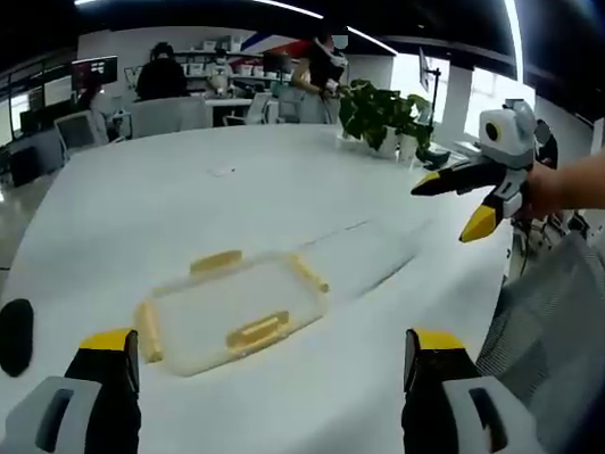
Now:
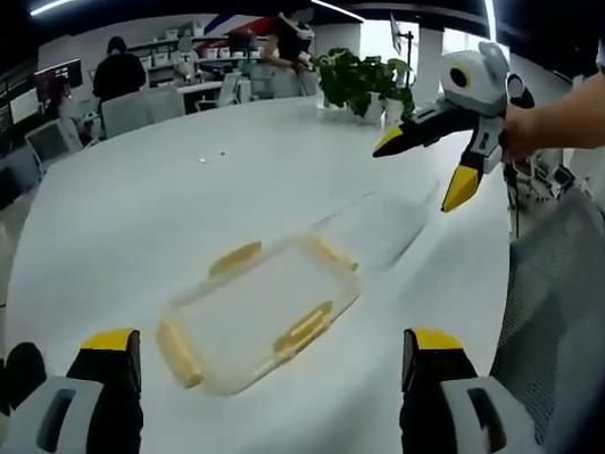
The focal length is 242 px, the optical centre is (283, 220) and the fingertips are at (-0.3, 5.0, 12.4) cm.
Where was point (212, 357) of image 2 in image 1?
[176, 343]
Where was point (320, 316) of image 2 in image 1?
[275, 324]
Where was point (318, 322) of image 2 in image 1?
[273, 329]
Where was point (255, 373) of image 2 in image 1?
[208, 363]
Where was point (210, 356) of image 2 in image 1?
[175, 342]
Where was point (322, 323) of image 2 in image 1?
[277, 332]
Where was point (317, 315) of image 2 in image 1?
[272, 322]
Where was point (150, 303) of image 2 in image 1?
[136, 288]
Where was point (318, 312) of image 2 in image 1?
[274, 319]
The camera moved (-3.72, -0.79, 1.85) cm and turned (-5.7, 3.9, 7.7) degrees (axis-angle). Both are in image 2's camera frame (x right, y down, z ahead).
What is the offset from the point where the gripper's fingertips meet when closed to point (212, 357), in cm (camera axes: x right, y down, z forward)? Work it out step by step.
Same point in image 1: (176, 343)
Lens distortion: too large to triangulate
Estimated depth ≈ 17.0 cm
Right of the camera ≈ -5.9 cm
Down from the camera ≈ 11.3 cm
Offset = (right, down, depth) - fingertips = (-5.9, 11.3, 17.0) - (-0.3, 5.0, 12.4) = (-5.6, 6.3, 4.6) cm
Between the fingers? no
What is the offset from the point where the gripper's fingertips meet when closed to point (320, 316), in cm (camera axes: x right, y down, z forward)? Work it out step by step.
Same point in image 1: (275, 324)
Lens distortion: small
With the camera's turn undone = (275, 324) rotated by (5.7, -3.9, -7.7) degrees = (271, 298)
Shift in x = 271 - 320 = -49 px
Pixels from centre = 271 - 283 = -12 px
Depth = (focal length * move right - pixels from centre * move ahead) / shift = (242 * (-3.72) - (-12) * 1.85) / (-49) = (-900.24 - (-22.2)) / (-49) = -878.04 / (-49) = 17.9 cm
Right of the camera ≈ 2.9 cm
Down from the camera ≈ 7.7 cm
Offset = (right, down, depth) - fingertips = (2.9, 7.7, 17.9) - (-0.3, 5.0, 12.4) = (3.2, 2.7, 5.5) cm
Between the fingers? no
